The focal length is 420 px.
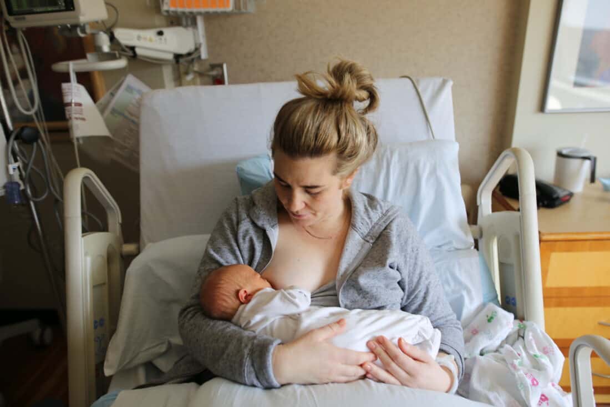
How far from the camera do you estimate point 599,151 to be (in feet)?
5.94

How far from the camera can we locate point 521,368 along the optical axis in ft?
3.21

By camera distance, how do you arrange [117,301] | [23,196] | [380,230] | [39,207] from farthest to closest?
[39,207], [23,196], [117,301], [380,230]

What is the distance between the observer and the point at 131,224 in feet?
6.70

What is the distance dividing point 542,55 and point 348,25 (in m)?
0.78

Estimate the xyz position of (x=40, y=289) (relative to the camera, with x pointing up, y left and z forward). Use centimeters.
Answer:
(-46, 141, 223)

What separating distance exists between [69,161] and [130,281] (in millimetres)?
1034

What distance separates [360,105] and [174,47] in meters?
0.79

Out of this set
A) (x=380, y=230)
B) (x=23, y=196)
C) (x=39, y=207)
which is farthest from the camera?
(x=39, y=207)

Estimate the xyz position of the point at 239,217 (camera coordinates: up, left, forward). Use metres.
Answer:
(-0.04, 0.18, 1.12)

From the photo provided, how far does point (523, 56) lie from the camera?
1.67 m

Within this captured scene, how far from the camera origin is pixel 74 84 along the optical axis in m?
1.53

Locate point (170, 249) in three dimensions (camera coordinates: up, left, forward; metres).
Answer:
(-0.14, 0.41, 1.27)

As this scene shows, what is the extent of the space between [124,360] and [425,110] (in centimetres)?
128

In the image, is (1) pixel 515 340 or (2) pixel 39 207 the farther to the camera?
(2) pixel 39 207

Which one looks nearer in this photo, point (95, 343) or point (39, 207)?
point (95, 343)

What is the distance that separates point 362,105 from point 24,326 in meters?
1.88

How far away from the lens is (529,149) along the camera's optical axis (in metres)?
1.81

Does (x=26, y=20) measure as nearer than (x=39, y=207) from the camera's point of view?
Yes

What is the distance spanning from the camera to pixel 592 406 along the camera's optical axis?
89 cm

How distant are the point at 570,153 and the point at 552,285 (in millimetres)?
557

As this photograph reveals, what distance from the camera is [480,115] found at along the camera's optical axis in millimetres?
1846

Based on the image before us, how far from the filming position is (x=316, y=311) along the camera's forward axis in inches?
37.3
